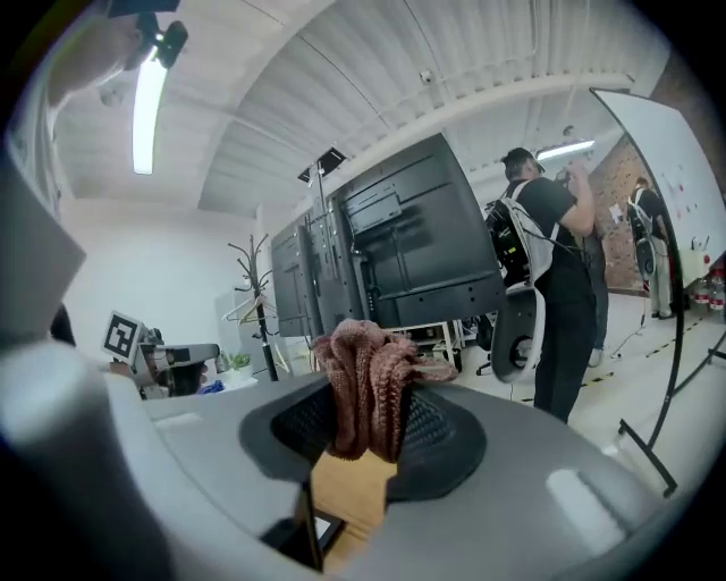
1. Tell me how far it is between the surface at [492, 254] and the bunched reddish-brown cloth at [369, 380]. (Unit: mm)
535
2. The bunched reddish-brown cloth at [369, 380] is how far from the camera in mm?
87
3. Work out whether the surface at [304, 428] or the surface at [278, 336] is the more distant one.
surface at [278, 336]
4. What's the camera depth reading for the surface at [287, 294] in mm?
959
5. If you stretched a string from the surface at [236, 266] straight to the surface at [278, 336], how long would it be in mm?
1497
6. whats closer to the camera the surface at [244, 259] or the surface at [278, 306]
surface at [278, 306]
7. Roughly how far is the surface at [304, 428] from the surface at [287, 294] in the actual scene in mm?
992
